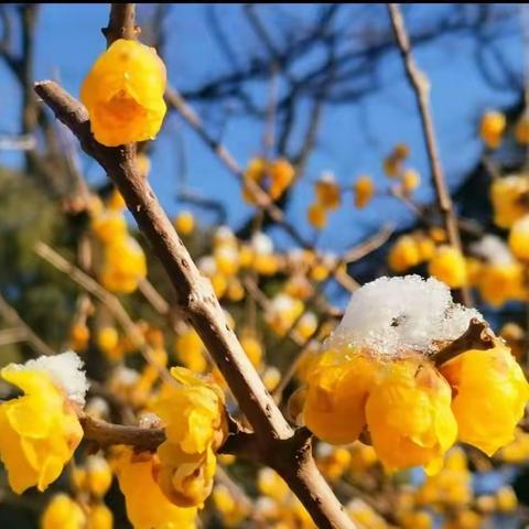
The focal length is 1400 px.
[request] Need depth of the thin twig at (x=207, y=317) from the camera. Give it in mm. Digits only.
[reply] 261
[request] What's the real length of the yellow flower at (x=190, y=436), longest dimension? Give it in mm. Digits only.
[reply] 24
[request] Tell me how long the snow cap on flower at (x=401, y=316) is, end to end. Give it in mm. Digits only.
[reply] 26
